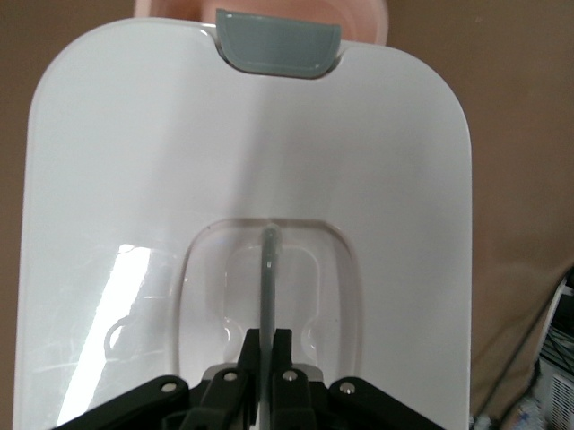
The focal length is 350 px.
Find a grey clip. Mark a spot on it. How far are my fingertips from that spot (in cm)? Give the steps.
Where the fingertips would meet: at (267, 350), depth ≈ 16.4 cm
Grey clip: at (264, 45), depth ≈ 16.4 cm
Forward = object depth - fingertip depth = 16.4 - 16.4 = 0.0 cm
Right of the fingertips ≈ -0.2 cm
Down from the fingertips ≈ -14.5 cm
Total distance = √(forward² + right² + down²) = √(0.0² + (-0.2)² + (-14.5)²) = 14.5 cm
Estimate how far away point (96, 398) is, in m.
0.156
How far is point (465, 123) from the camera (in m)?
0.178
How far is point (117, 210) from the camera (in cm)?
16.2
